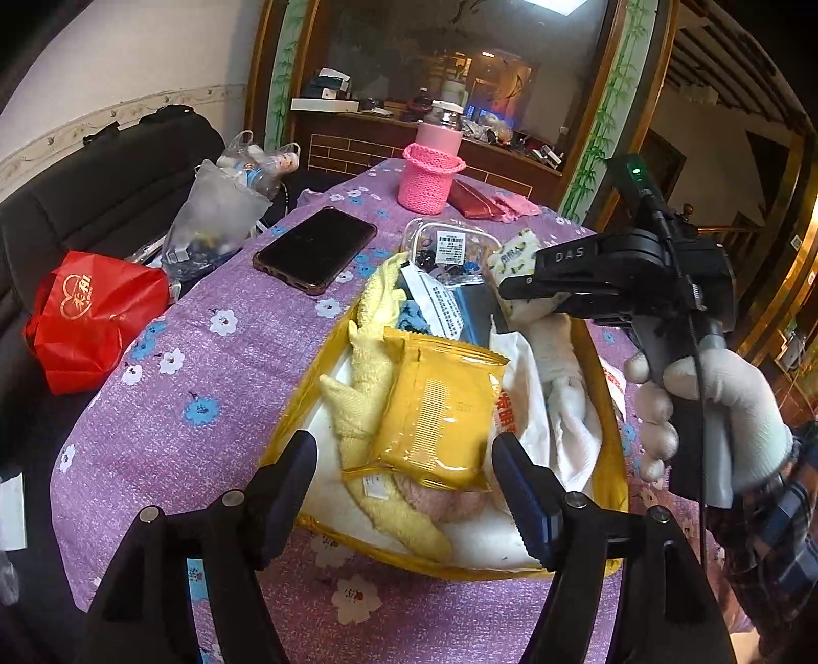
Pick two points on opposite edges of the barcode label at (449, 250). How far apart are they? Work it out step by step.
Real span: about 3.2 cm
Edge pixels: (449, 265), (451, 230)
Span in the image = sqrt((451 - 449)^2 + (265 - 230)^2) = 35 px
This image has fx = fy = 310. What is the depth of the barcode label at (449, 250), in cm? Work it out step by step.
Depth = focal length * real span / span in the image = 310 * 3.2 / 35 = 28.3 cm
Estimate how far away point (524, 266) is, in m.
0.24
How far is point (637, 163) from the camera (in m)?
0.13
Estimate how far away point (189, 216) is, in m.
0.65
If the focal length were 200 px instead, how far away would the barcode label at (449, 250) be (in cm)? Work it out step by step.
Depth = focal length * real span / span in the image = 200 * 3.2 / 35 = 18.3 cm
